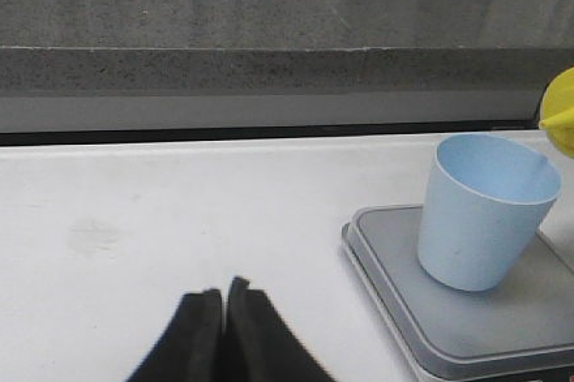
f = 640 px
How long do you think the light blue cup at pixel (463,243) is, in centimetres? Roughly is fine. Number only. 10
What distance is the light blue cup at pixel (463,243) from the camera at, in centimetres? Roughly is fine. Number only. 39
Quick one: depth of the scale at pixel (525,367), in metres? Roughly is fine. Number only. 0.38
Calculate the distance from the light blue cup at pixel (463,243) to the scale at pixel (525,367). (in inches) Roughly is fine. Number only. 3
